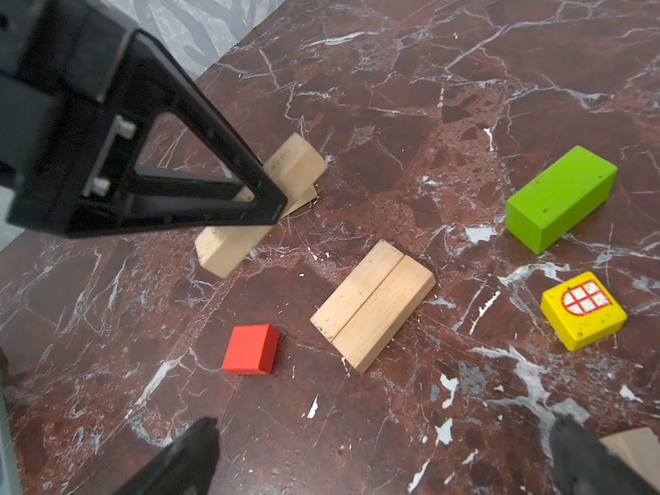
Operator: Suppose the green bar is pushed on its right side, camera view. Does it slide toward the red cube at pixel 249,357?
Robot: Yes.
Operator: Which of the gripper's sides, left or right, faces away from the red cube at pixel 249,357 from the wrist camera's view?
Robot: Right.
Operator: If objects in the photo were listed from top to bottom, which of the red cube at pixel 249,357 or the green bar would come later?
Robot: The red cube.
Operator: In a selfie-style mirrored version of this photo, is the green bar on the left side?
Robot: Yes.
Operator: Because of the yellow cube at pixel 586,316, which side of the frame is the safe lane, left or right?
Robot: Left.
